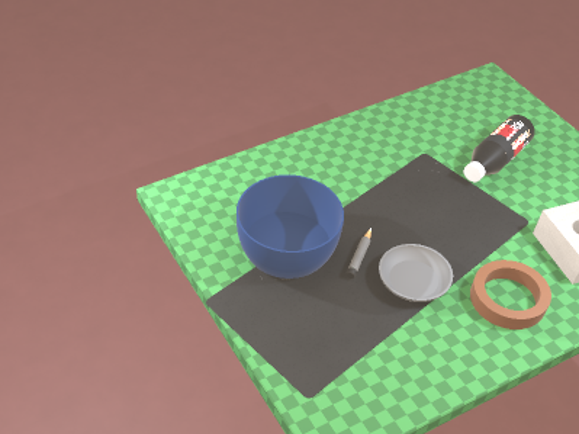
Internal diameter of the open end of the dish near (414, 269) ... 10 centimetres
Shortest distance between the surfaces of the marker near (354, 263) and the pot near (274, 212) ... 3 centimetres
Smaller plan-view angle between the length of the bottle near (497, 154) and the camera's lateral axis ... 50 deg
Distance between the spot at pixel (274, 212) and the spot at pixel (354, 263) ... 15 centimetres
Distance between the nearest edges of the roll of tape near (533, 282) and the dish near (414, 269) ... 3 centimetres
